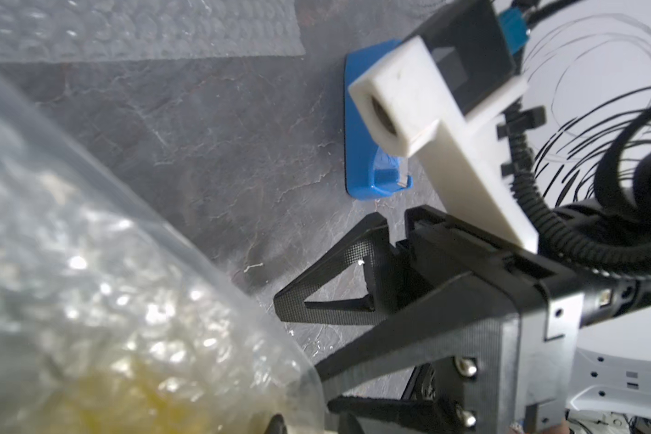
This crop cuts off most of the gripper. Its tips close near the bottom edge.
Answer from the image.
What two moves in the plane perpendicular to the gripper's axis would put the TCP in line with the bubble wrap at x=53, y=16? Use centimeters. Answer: 9.5 to the left, 10.8 up
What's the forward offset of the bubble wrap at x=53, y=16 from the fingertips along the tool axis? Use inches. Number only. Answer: 3.0
